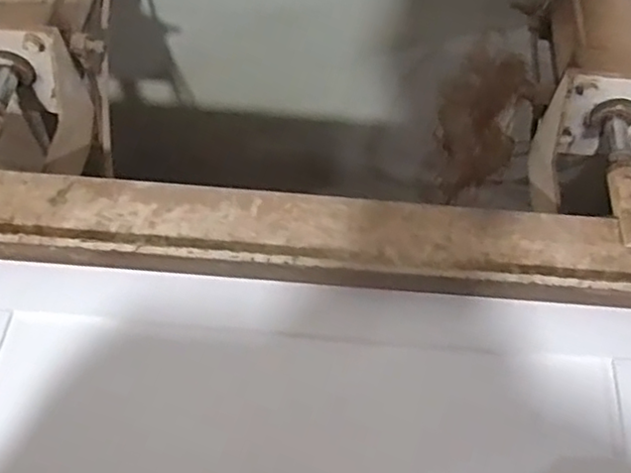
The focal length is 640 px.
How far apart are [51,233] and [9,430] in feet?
0.589

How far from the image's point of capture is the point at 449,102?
112.1 centimetres

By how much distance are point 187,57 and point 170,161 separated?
0.250 m

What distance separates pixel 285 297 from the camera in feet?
2.111

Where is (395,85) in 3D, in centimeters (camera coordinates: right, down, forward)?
(13.9, -26.3, 109.5)

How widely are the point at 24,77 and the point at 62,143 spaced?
0.297 ft

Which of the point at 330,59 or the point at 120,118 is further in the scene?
the point at 120,118

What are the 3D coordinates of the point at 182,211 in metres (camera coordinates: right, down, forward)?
(-0.132, -0.025, 0.644)

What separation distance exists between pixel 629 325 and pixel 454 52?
0.547 metres

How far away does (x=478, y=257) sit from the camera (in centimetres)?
62.0

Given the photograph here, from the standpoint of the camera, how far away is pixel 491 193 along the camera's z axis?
1333 millimetres

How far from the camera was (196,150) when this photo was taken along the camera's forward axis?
49.78 inches

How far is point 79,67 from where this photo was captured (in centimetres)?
74.7

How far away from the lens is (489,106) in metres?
1.115

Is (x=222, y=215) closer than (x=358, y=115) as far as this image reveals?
Yes

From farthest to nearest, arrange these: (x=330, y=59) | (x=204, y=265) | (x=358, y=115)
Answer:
1. (x=358, y=115)
2. (x=330, y=59)
3. (x=204, y=265)

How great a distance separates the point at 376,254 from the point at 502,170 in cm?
77.8

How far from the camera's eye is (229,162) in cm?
129.0

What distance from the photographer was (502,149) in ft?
3.985

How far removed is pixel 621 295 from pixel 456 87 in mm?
586

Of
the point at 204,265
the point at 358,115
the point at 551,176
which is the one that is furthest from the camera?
the point at 358,115

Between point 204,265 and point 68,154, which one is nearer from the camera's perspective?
point 204,265

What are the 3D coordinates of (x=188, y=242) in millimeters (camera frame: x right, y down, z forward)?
(-122, 5, 623)
